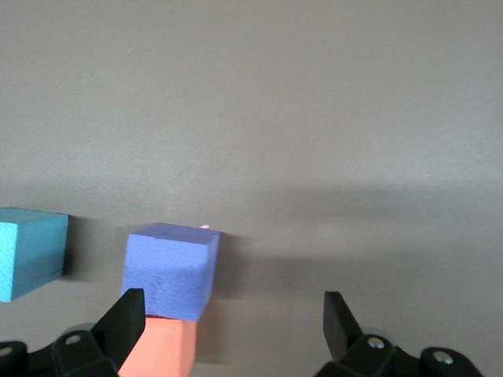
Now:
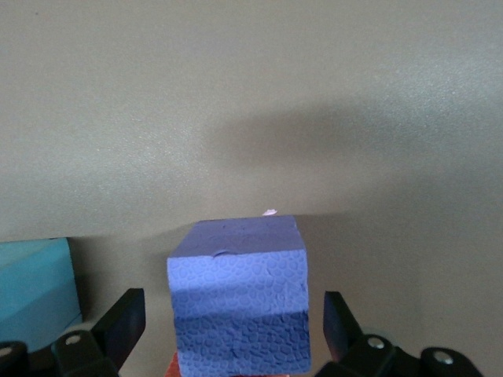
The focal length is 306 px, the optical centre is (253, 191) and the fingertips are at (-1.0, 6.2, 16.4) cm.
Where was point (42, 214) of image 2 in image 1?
[57, 196]
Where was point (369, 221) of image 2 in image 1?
[268, 244]
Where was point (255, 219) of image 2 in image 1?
[193, 228]
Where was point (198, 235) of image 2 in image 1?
[154, 228]
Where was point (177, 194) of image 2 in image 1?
[148, 202]
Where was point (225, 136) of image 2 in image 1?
[187, 173]
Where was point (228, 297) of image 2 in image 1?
[158, 264]
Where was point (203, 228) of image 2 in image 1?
[159, 226]
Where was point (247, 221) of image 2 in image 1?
[188, 228]
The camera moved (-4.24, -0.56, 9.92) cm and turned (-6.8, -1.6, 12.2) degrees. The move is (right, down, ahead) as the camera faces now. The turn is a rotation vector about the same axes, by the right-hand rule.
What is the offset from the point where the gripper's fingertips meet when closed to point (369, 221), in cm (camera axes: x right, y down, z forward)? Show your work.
In image 1: (268, 244)
Lens distortion: small
Corrected for the turn = (268, 244) rotated by (6.8, 1.6, -12.2) degrees = (283, 202)
Disparity in x = 283 - 369 = -86 px
Pixels from centre = 283 - 253 = 30 px
Depth = (focal length * move right - pixels from centre * move ahead) / disparity = (306 * (-4.24) - 30 * 9.92) / (-86) = (-1297.44 - 297.6) / (-86) = -1595.04 / (-86) = 18.5 cm
Right of the camera = (x - centre x) * depth / focal length = (369 - 253) * 18.5 / 306 = 7.0 cm
Down from the camera = (y - centre y) * depth / focal length = (221 - 191) * 18.5 / 306 = 1.8 cm
Offset = (right, down, depth) - fingertips = (7.0, 1.8, 18.5) - (-1.0, 6.2, 16.4) = (8.0, -4.4, 2.1) cm
Would the fingertips close on that exact spot? no
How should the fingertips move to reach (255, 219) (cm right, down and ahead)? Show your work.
In image 1: (193, 228)
Lens distortion: small
Corrected for the turn = (193, 228) rotated by (6.8, 1.6, -12.2) degrees = (208, 202)
Disparity in x = 208 - 255 = -47 px
Pixels from centre = 208 - 253 = -45 px
Depth = (focal length * move right - pixels from centre * move ahead) / disparity = (306 * (-4.24) - (-45) * 9.92) / (-47) = (-1297.44 - (-446.4)) / (-47) = -851.04 / (-47) = 18.1 cm
Right of the camera = (x - centre x) * depth / focal length = (255 - 253) * 18.1 / 306 = 0.1 cm
Down from the camera = (y - centre y) * depth / focal length = (219 - 191) * 18.1 / 306 = 1.7 cm
Offset = (right, down, depth) - fingertips = (0.1, 1.7, 18.1) - (-1.0, 6.2, 16.4) = (1.1, -4.5, 1.7) cm
Would the fingertips close on that exact spot? no
